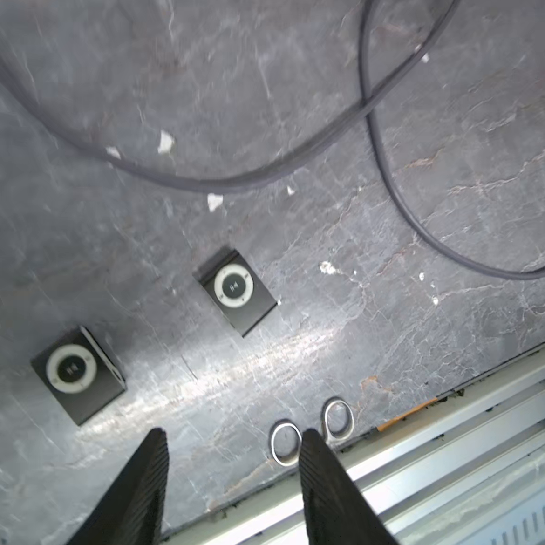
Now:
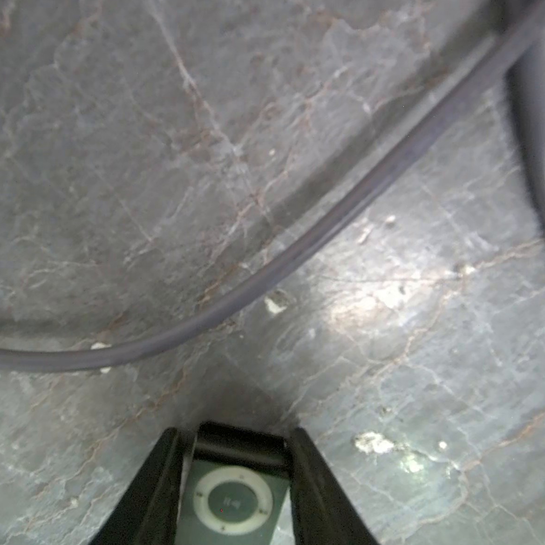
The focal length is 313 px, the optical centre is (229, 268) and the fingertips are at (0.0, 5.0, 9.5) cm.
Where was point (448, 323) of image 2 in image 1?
[354, 210]
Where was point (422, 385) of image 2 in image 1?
[346, 239]
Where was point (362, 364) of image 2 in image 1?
[323, 224]
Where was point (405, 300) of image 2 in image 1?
[338, 197]
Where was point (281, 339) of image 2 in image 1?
[292, 206]
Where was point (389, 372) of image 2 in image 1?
[333, 230]
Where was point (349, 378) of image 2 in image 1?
[318, 230]
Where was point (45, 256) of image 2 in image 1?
[198, 147]
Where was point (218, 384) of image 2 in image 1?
[262, 225]
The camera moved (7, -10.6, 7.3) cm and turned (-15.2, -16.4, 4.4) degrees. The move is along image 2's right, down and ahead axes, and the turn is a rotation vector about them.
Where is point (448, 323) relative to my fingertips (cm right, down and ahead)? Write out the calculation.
Match in image 1: (354, 210)
Lens distortion: small
Corrected for the turn = (354, 210) rotated by (15.2, 16.4, -4.4) degrees = (487, 78)
Shift in y = 78 - 323 = -245 px
Pixels from centre = 78 - 268 = -190 px
Depth = (focal length * move down - pixels from centre * move ahead) / shift = (313 * (-10.6) - (-190) * 7.3) / (-245) = (-3317.8 - (-1387)) / (-245) = -1930.8 / (-245) = 7.9 cm
Right of the camera = (x - centre x) * depth / focal length = (448 - 229) * 7.9 / 313 = 5.5 cm
Down from the camera = (y - centre y) * depth / focal length = (323 - 268) * 7.9 / 313 = 1.4 cm
Offset = (right, down, depth) - fingertips = (5.5, 1.4, 7.9) - (0.0, 5.0, 9.5) = (5.5, -3.6, -1.6) cm
Between the fingers? no
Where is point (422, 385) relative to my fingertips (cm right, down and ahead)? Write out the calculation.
Match in image 1: (346, 239)
Lens distortion: small
Corrected for the turn = (346, 239) rotated by (15.2, 16.4, -4.4) degrees = (472, 121)
Shift in y = 121 - 385 = -264 px
Pixels from centre = 121 - 268 = -147 px
Depth = (focal length * move down - pixels from centre * move ahead) / shift = (313 * (-10.6) - (-147) * 7.3) / (-264) = (-3317.8 - (-1073.1)) / (-264) = -2244.7 / (-264) = 8.5 cm
Right of the camera ~ 5.3 cm
Down from the camera ~ 3.0 cm
Offset = (right, down, depth) - fingertips = (5.3, 3.0, 8.5) - (0.0, 5.0, 9.5) = (5.3, -2.0, -1.0) cm
Between the fingers? no
